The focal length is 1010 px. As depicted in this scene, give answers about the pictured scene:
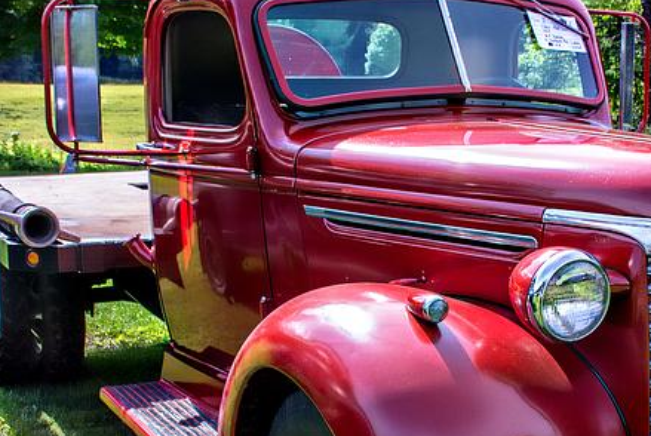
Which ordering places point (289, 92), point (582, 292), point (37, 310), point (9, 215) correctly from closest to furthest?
point (582, 292) → point (289, 92) → point (9, 215) → point (37, 310)

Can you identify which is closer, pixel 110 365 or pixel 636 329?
pixel 636 329

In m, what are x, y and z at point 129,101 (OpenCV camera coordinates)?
(-8.05, -4.79, 44.18)

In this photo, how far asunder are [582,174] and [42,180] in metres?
5.64

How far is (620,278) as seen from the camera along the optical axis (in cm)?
253

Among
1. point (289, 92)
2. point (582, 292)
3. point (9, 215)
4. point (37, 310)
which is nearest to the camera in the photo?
point (582, 292)

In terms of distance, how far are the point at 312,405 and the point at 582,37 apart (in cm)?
230

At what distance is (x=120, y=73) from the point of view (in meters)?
60.2

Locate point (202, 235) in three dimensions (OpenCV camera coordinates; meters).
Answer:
(-0.49, 0.07, 4.23)

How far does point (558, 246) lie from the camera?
2.68m

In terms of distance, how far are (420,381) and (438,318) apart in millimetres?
226

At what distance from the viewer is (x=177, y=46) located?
439 cm

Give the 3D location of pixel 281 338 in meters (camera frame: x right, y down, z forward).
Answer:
(-0.12, 0.33, 2.77)

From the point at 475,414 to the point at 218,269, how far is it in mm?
1978

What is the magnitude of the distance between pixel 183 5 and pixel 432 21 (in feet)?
3.46

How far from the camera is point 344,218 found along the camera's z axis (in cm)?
337

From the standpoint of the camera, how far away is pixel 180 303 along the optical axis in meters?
4.59

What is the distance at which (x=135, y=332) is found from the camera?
7.35 meters

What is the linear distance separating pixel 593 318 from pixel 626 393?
0.74 feet

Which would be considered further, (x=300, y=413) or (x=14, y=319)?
(x=14, y=319)

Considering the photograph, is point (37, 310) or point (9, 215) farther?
point (37, 310)

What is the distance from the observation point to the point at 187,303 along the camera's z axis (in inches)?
177

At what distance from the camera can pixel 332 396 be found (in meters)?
2.48
